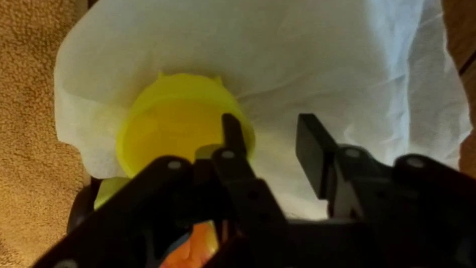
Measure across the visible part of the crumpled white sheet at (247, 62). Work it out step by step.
Actual size: about 17.9 cm
Endpoints: (56, 62), (454, 62)
Apparent size = 454 - 56 = 398 px
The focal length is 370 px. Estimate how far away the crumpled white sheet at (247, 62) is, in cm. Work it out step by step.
Depth = focal length * actual size / apparent size = 370 * 17.9 / 398 = 16.6 cm
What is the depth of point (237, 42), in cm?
16.6
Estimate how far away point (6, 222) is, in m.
0.249
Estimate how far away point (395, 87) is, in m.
0.167
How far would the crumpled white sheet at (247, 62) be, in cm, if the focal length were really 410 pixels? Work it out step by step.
Depth = focal length * actual size / apparent size = 410 * 17.9 / 398 = 18.4 cm
